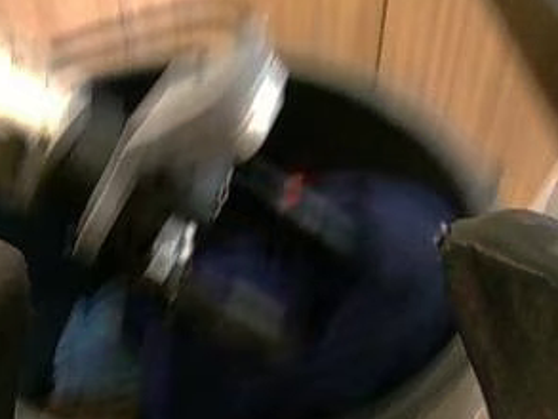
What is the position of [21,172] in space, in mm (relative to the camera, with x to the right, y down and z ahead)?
(-100, -15, 294)

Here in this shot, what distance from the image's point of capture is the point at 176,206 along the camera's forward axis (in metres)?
0.30

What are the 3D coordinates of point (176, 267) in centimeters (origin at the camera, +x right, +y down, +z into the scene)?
(-4.2, 2.3, 30.8)

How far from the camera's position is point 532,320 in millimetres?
82

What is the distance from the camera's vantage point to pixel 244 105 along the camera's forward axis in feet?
0.89

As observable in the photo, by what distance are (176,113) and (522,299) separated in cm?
19.8

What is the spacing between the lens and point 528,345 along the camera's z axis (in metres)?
0.08

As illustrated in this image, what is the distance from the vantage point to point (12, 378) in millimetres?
85

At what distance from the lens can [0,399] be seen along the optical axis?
79 mm

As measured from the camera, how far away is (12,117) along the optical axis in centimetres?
28.3

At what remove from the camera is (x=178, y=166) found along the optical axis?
0.28 meters

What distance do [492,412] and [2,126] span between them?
0.768ft

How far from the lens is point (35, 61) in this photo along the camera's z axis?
304mm

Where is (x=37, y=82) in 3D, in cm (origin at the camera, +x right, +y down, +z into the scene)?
(-9.3, -4.9, 29.2)
